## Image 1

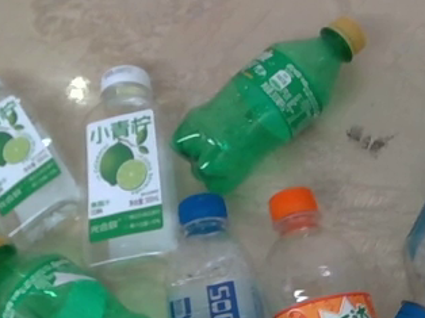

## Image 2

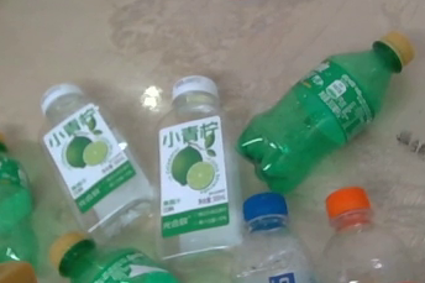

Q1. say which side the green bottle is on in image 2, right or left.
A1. Right

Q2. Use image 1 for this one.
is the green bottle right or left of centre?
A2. Right

